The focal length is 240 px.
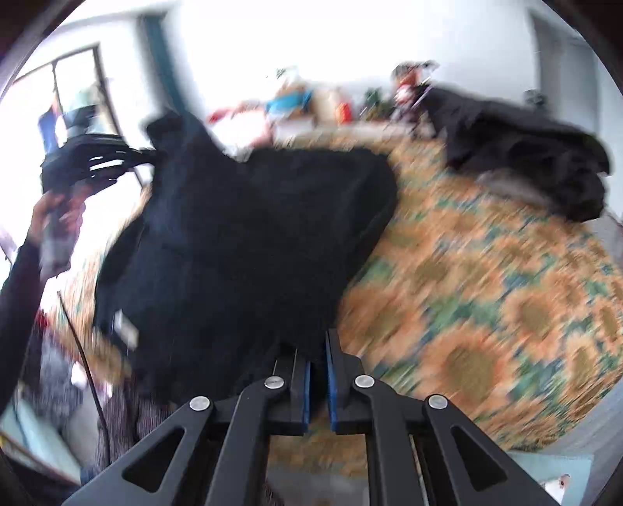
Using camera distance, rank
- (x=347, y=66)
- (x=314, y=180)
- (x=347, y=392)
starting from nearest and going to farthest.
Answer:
1. (x=347, y=392)
2. (x=314, y=180)
3. (x=347, y=66)

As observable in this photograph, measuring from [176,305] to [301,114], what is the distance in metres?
2.182

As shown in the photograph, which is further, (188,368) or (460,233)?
(460,233)

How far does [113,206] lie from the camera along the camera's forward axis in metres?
1.793

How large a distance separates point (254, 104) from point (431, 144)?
2477 millimetres

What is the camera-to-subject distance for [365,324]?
188 millimetres

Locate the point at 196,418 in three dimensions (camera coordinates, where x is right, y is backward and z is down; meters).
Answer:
(-0.036, -0.058, 0.046)

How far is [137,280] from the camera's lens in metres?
0.258

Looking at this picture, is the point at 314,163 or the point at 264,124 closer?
the point at 314,163

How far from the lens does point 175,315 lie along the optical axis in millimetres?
208

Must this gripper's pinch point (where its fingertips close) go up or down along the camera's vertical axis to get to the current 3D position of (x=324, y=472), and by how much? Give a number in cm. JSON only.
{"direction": "down", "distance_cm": 9.5}

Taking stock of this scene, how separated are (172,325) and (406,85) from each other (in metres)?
2.071

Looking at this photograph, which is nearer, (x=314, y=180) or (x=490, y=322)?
(x=490, y=322)

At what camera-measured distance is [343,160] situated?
0.381 metres

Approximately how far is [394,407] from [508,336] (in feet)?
0.525

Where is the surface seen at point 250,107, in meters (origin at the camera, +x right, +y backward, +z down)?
(-0.683, -2.102, -1.778)

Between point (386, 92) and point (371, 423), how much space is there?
2.598m

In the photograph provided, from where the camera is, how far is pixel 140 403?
0.162 meters

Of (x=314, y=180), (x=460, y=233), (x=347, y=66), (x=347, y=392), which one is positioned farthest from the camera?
(x=347, y=66)

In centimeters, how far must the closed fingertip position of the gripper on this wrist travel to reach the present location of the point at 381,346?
7.0

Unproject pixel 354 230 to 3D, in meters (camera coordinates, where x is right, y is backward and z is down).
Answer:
(0.044, -0.256, -0.044)

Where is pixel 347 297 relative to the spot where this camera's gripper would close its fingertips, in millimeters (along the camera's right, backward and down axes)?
(29, -82, -13)

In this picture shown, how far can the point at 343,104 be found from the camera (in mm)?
1807

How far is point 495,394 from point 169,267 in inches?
13.65

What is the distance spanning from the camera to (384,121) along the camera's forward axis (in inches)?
70.88

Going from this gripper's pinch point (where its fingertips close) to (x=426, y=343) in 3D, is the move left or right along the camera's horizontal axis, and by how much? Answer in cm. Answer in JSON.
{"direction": "right", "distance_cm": 8.6}

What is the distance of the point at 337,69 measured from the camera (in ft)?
5.734
